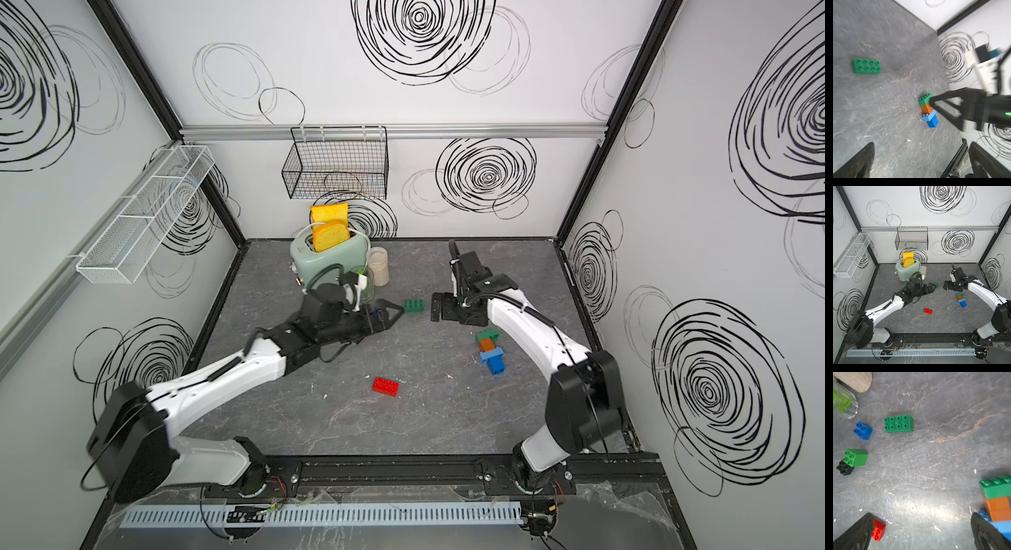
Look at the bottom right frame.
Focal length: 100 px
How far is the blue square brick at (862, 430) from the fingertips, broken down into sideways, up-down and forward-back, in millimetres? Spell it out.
One hundred fifty-one millimetres left; thirty-nine millimetres up; one hundred ninety-three millimetres forward
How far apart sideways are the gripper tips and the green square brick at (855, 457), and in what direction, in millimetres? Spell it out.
One hundred sixty-two millimetres left
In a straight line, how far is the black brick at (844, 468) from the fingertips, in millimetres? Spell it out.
Two hundred seventy-one millimetres
